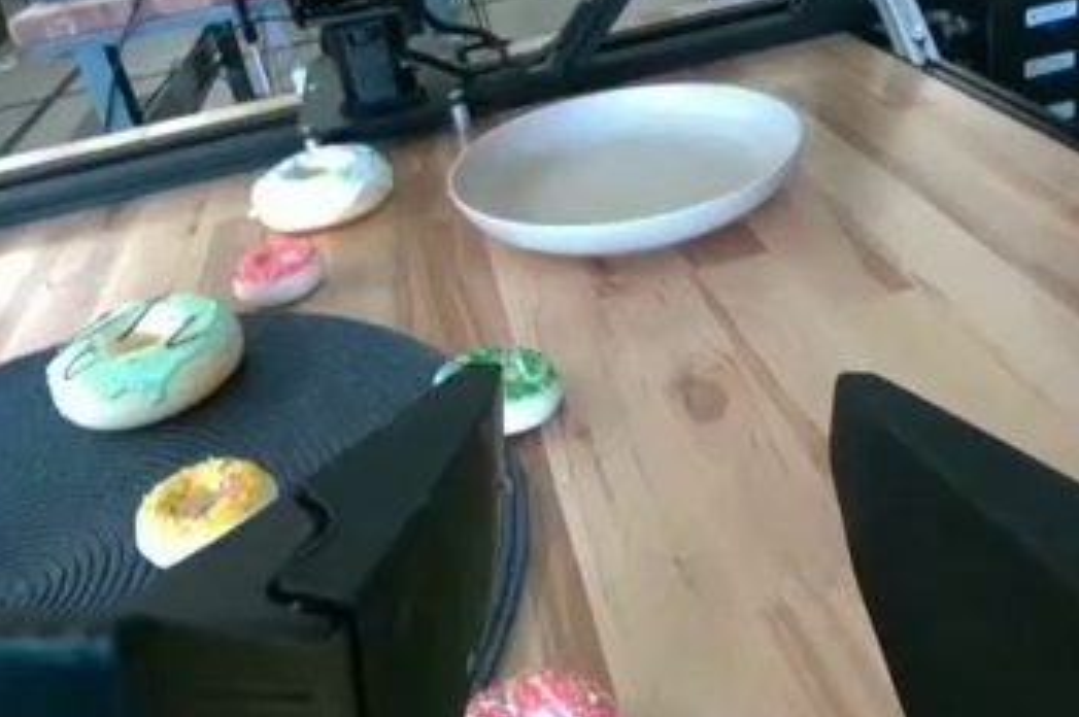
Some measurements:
With left and right reversed by mistake, which of the pink sprinkled donut at (276,273) or the green mini donut at (533,381) would be picked as 'the one on the left'?
the green mini donut
If a robot told to pick up whichever of the pink sprinkled donut at (276,273) or the green mini donut at (533,381) is on the left grabbed the wrong one, which did it grab?
the green mini donut
With y growing downward, would a filter keeping objects whose y is greater than the y of the pink sprinkled donut at (276,273) keep the green mini donut at (533,381)?
yes
